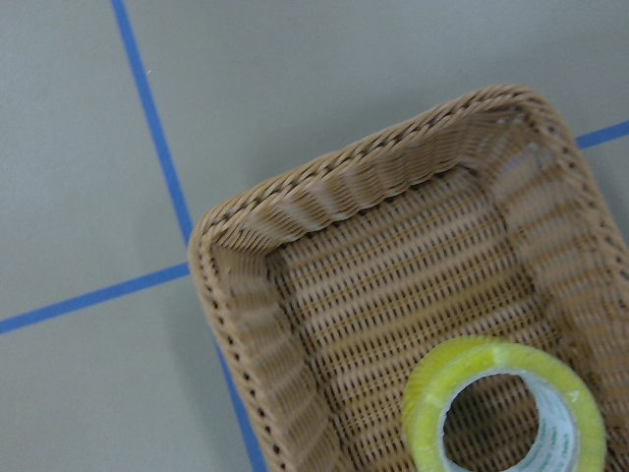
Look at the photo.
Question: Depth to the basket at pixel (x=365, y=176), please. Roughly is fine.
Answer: Approximately 30 centimetres

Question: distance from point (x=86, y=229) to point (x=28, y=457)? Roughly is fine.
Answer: Approximately 18 centimetres

